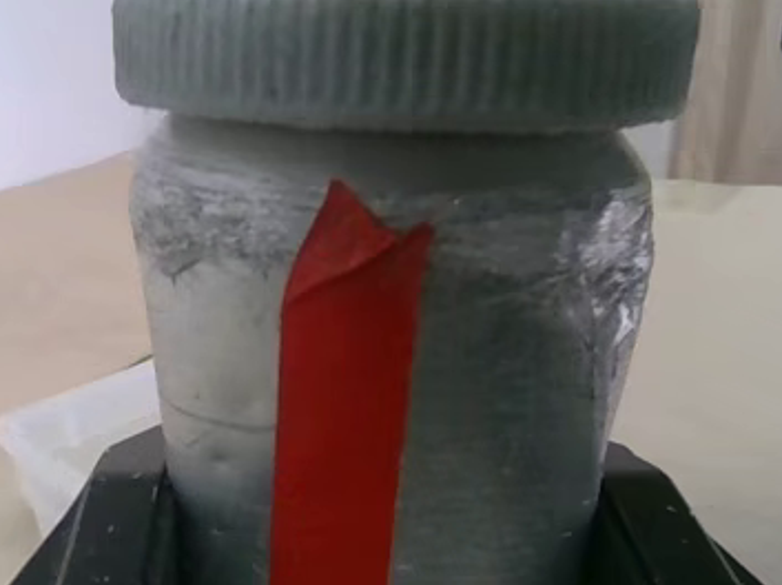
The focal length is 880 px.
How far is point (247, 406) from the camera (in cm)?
6.8
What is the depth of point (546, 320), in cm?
6.4
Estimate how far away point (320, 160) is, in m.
0.062
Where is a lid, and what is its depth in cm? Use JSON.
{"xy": [406, 49], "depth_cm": 5.8}
